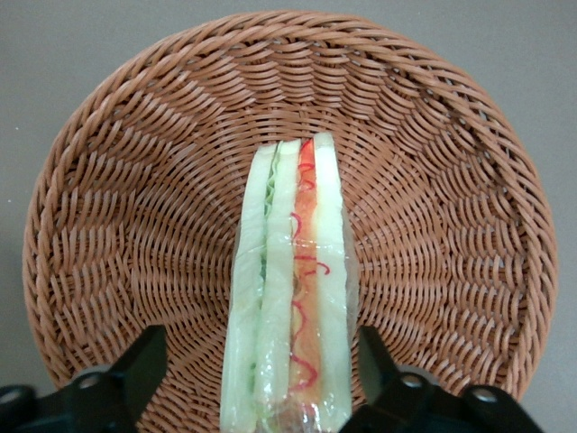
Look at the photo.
Input: Is the basket at column 135, row 225 located on the left relative to the gripper in this image? (Y/N)
Output: Y
Input: Would the basket at column 135, row 225 remain out ahead of the end effector after it moves 0.032m forward? (Y/N)
Output: Y
Input: Q: how far are the fingertips from the sandwich at column 260, row 343?
Output: 0.031m
Input: Going by the picture from the wrist, should the gripper shift up or shift down to point at the basket at column 135, row 225?
Output: up
